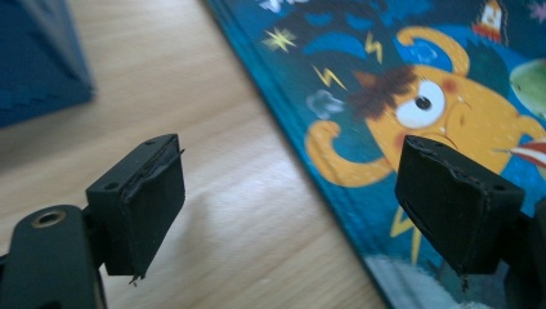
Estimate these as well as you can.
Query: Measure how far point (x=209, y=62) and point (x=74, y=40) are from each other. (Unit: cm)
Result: 6.7
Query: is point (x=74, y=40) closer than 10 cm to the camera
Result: No.
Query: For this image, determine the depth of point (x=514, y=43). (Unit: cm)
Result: 16.7
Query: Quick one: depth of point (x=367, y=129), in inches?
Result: 5.3
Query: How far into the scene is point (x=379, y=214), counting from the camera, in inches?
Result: 4.6
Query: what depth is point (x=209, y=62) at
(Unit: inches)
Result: 5.9
